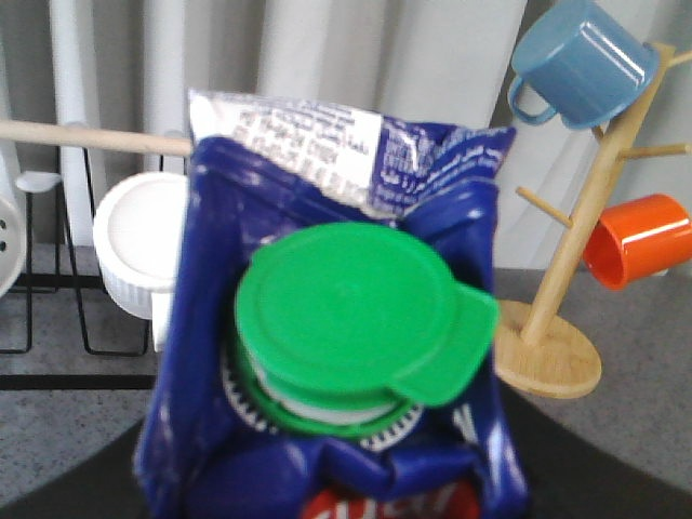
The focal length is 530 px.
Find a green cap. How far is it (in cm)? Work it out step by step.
Location: (359, 327)
Edge pixels: (237, 328), (493, 328)
Span in the image = 493 - 237 = 256 px
Real span ≈ 3.4 cm
Distance = focal length × real span / span in the image = 530 × 3.4 / 256 = 7.0 cm
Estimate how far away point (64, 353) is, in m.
0.41
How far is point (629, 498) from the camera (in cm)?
6.4
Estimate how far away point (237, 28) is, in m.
0.48
